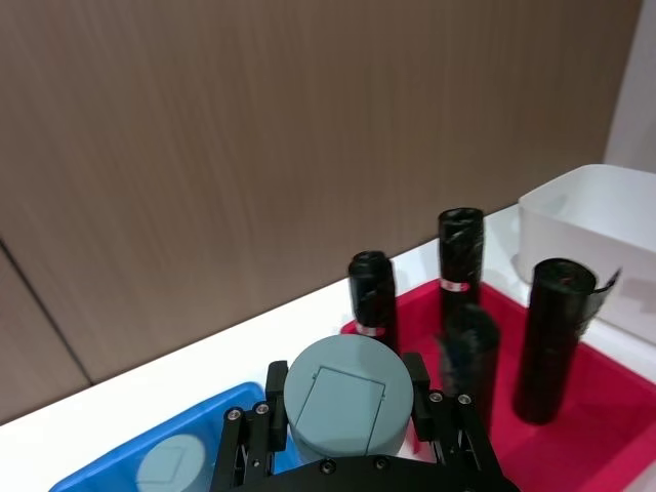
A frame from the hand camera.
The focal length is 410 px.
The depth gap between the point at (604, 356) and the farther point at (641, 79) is 15.4 inches.
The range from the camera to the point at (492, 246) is 25.5 inches.
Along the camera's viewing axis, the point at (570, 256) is 18.7 inches out.
